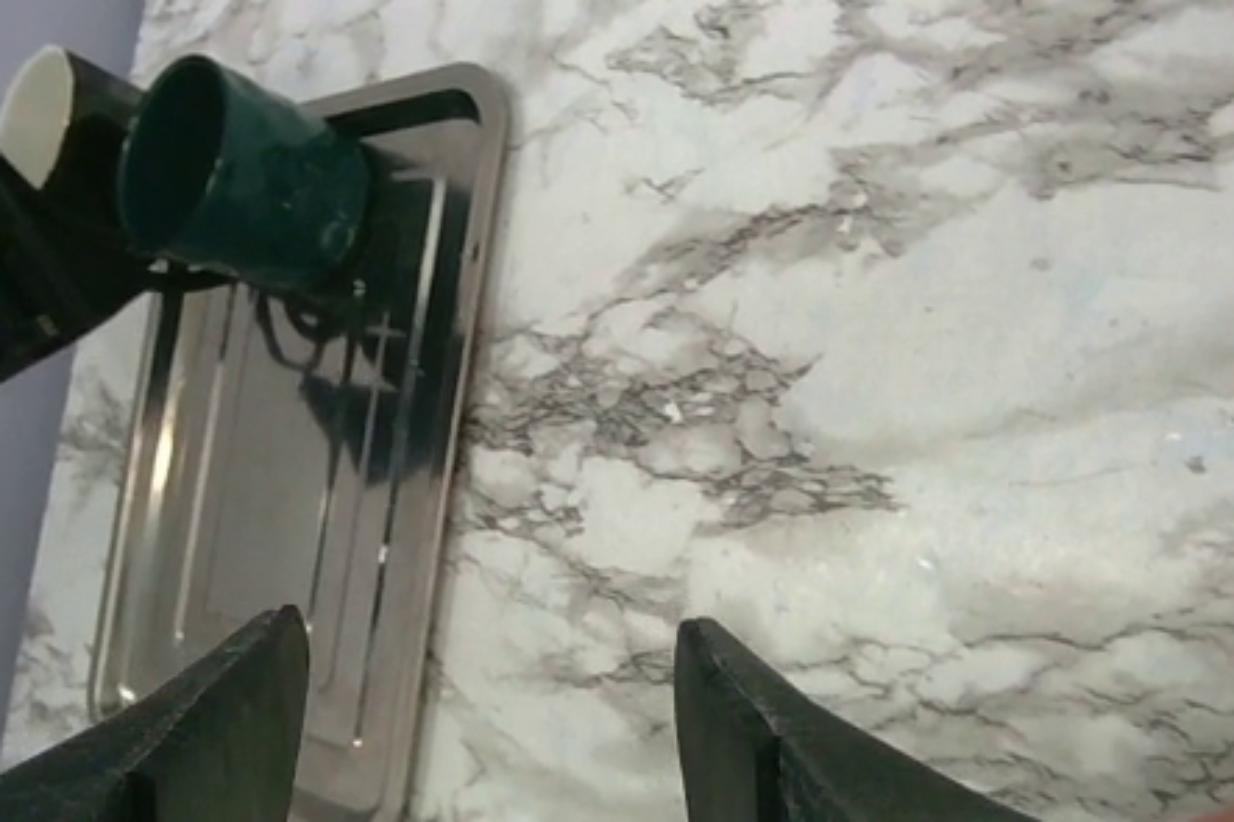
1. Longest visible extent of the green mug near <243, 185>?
11.5 cm
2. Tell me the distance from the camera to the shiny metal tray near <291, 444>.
53.9 cm
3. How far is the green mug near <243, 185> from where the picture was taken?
47.0 cm
